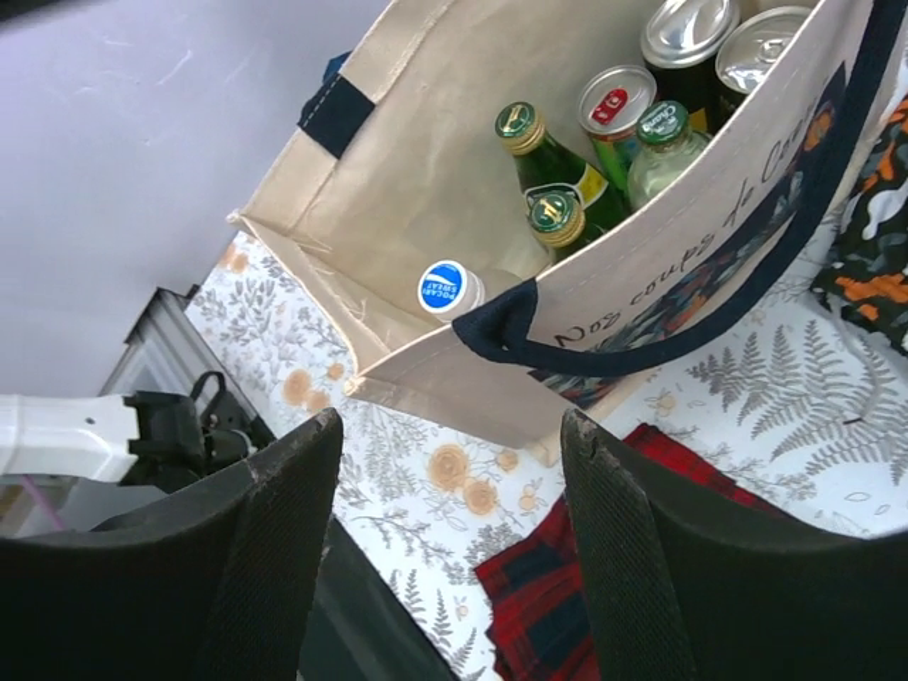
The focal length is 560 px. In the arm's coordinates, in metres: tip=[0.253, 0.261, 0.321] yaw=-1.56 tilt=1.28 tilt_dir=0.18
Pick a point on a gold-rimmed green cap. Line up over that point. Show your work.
Gold-rimmed green cap: at (518, 124)
Where the gripper would land: (666, 505)
Offset right in the picture: about -0.020 m
Offset up in the picture: about 0.196 m
Picture right, in the arm's axes = (cos(yaw), sin(yaw)) = (cos(-1.56), sin(-1.56)) = (0.011, -1.000)
Picture up, in the arm's axes = (-sin(yaw), cos(yaw)) = (1.000, 0.011)
Move = offset right * picture right + offset up * picture up = -0.020 * (0.011, -1.000) + 0.196 * (1.000, 0.011) = (0.196, 0.022) m
Goal = tip + move = (0.253, 0.261) + (0.196, 0.022) = (0.449, 0.283) m
Distance to move = sqrt(0.196^2 + 0.022^2) = 0.197 m
Lined up to begin with (within 0.02 m)? 0.197 >= 0.02, so no
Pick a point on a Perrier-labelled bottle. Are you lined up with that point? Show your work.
Perrier-labelled bottle: at (549, 166)
Where the gripper would land: (666, 505)
Offset right in the picture: about -0.017 m
Offset up in the picture: about 0.193 m
Picture right, in the arm's axes = (cos(yaw), sin(yaw)) = (cos(-1.56), sin(-1.56)) = (0.011, -1.000)
Picture up, in the arm's axes = (-sin(yaw), cos(yaw)) = (1.000, 0.011)
Move = offset right * picture right + offset up * picture up = -0.017 * (0.011, -1.000) + 0.193 * (1.000, 0.011) = (0.193, 0.019) m
Goal = tip + move = (0.253, 0.261) + (0.193, 0.019) = (0.446, 0.280) m
Distance to move = sqrt(0.193^2 + 0.019^2) = 0.194 m
Lined up (within 0.02 m)? 0.194 >= 0.02, so no
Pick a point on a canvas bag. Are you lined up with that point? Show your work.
Canvas bag: at (392, 180)
Where the gripper would land: (666, 505)
Offset right in the picture: about -0.103 m
Offset up in the picture: about 0.184 m
Picture right, in the arm's axes = (cos(yaw), sin(yaw)) = (cos(-1.56), sin(-1.56)) = (0.011, -1.000)
Picture up, in the arm's axes = (-sin(yaw), cos(yaw)) = (1.000, 0.011)
Move = offset right * picture right + offset up * picture up = -0.103 * (0.011, -1.000) + 0.184 * (1.000, 0.011) = (0.183, 0.105) m
Goal = tip + move = (0.253, 0.261) + (0.183, 0.105) = (0.436, 0.366) m
Distance to move = sqrt(0.183^2 + 0.105^2) = 0.211 m
Lined up (within 0.02 m)? 0.211 >= 0.02, so no
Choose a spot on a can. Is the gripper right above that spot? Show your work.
Can: at (616, 98)
Where the gripper would land: (666, 505)
Offset right in the picture: about 0.027 m (as if seen from straight overhead; perspective puts the point's pixel left of the landing spot)
Offset up in the picture: about 0.239 m
Picture right, in the arm's axes = (cos(yaw), sin(yaw)) = (cos(-1.56), sin(-1.56)) = (0.011, -1.000)
Picture up, in the arm's axes = (-sin(yaw), cos(yaw)) = (1.000, 0.011)
Move = offset right * picture right + offset up * picture up = 0.027 * (0.011, -1.000) + 0.239 * (1.000, 0.011) = (0.239, -0.024) m
Goal = tip + move = (0.253, 0.261) + (0.239, -0.024) = (0.492, 0.237) m
Distance to move = sqrt(0.239^2 + (-0.024)^2) = 0.240 m
Lined up (within 0.02 m)? 0.240 >= 0.02, so no
